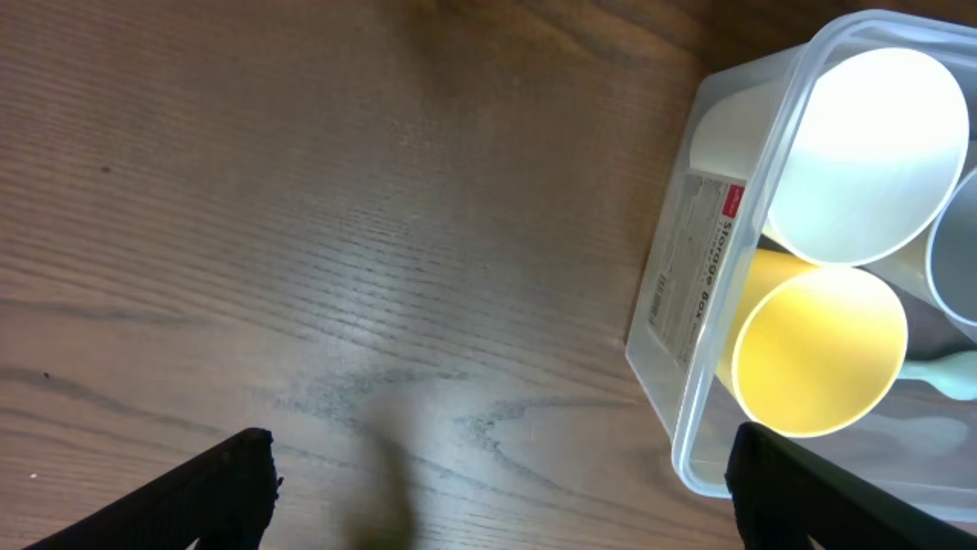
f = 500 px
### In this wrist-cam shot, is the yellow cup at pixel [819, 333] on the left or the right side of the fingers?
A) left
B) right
B

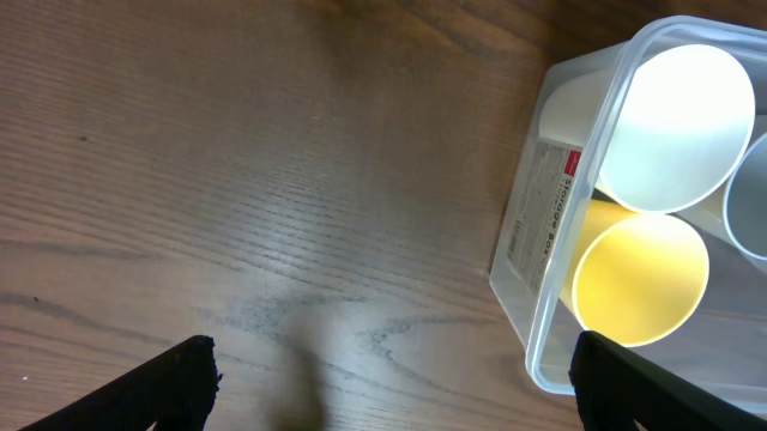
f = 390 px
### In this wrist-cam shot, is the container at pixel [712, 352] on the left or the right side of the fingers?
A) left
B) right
B

